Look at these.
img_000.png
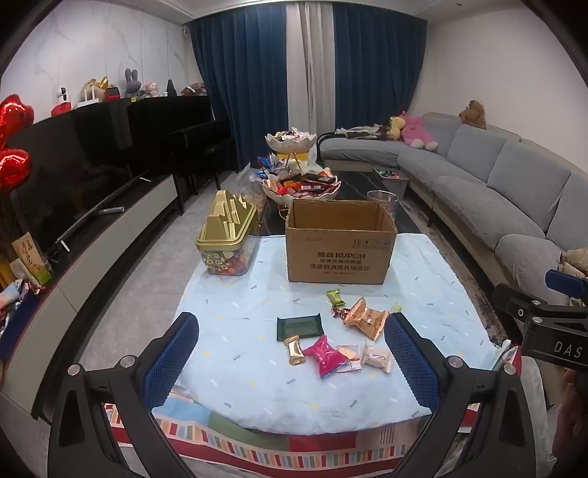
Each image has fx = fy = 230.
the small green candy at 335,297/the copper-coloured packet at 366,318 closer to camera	copper-coloured packet
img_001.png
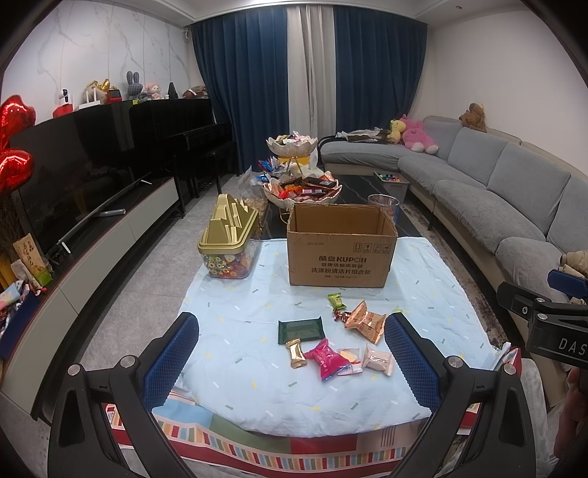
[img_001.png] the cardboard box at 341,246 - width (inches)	9
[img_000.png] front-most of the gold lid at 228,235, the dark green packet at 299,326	dark green packet
